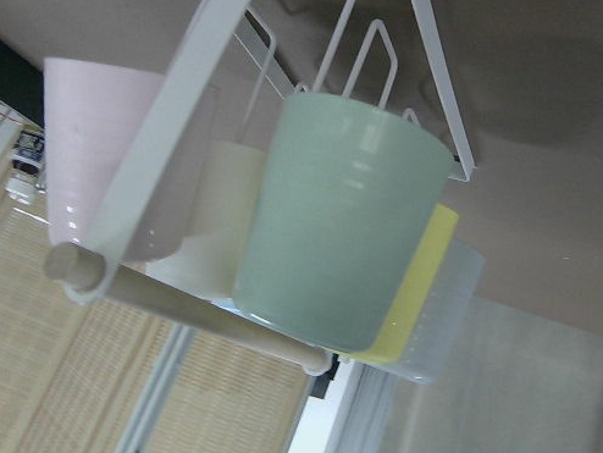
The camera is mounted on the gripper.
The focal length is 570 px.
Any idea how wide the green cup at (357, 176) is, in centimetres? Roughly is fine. Best guess: 6 cm.
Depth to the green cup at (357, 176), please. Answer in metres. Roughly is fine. Depth: 0.20 m.
